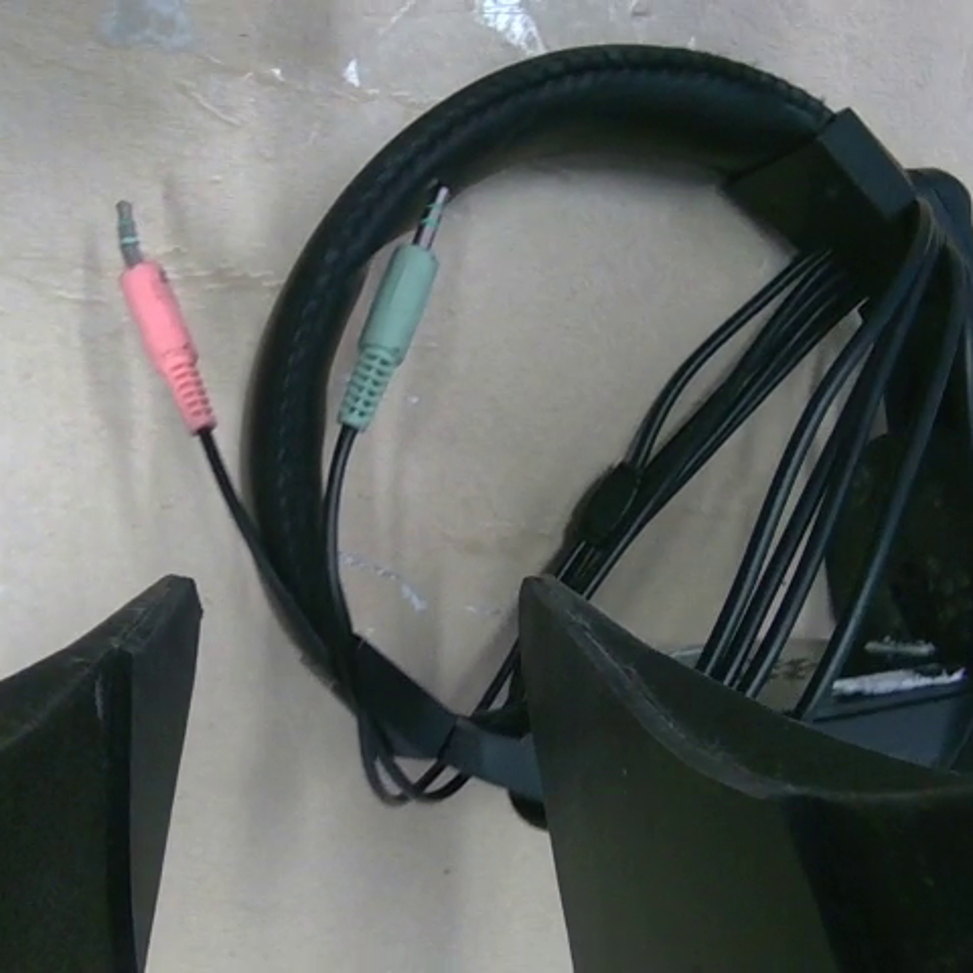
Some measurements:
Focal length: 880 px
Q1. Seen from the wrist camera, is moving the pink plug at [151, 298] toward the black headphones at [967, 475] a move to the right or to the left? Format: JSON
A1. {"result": "right"}

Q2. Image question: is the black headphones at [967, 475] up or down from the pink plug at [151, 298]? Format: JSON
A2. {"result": "down"}

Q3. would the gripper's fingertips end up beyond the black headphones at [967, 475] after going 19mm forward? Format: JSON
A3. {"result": false}

